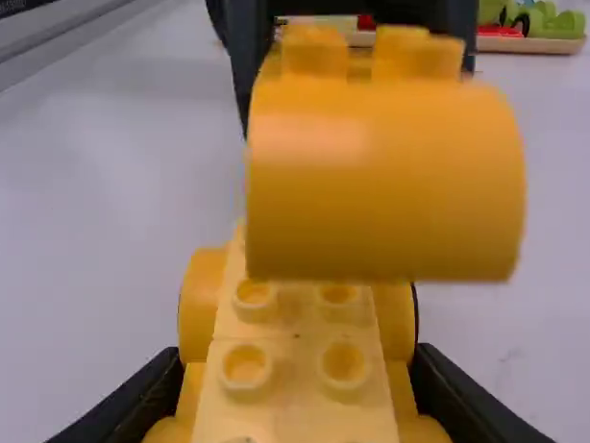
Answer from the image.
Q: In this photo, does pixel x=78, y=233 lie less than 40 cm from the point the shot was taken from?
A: yep
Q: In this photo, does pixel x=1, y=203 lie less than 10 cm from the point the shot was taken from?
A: nope
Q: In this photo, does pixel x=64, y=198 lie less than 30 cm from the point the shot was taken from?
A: yep
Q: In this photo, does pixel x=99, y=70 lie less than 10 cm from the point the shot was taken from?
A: nope
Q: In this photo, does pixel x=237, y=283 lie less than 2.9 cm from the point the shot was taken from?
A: nope
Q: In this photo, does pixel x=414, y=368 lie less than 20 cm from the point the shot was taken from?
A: yep
